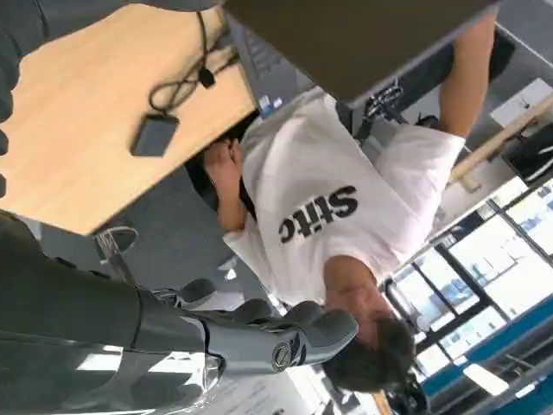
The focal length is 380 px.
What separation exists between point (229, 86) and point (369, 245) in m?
0.50

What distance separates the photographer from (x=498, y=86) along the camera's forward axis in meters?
2.66

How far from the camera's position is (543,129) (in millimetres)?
2624

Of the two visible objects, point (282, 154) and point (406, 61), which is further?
point (282, 154)

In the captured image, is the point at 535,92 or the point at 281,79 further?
the point at 535,92

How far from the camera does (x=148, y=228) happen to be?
231.7 centimetres

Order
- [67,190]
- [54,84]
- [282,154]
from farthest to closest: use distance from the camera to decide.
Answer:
[282,154] > [67,190] > [54,84]

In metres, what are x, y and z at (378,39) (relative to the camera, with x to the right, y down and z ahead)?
(0.082, -0.136, 0.307)

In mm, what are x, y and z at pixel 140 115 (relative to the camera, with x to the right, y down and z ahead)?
(-185, -125, 498)

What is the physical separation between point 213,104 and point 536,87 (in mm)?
2587

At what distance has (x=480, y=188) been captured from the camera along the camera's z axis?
276.4 cm

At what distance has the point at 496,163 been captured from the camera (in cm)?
276.2

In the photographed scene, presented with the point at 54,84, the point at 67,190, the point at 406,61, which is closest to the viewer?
the point at 406,61

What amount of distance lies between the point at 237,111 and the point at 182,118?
0.338ft

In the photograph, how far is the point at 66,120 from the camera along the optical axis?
0.43 meters

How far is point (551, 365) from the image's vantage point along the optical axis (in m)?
3.65

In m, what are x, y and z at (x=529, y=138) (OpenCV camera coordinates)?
(1.738, -0.474, 2.647)

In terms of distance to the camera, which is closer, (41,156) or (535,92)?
(41,156)

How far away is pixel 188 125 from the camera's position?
0.57 metres

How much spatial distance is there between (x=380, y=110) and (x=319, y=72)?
8.452 ft

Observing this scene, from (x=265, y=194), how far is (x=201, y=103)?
1.432 feet

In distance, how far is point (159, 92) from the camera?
0.49 metres

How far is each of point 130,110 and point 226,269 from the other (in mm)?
3472
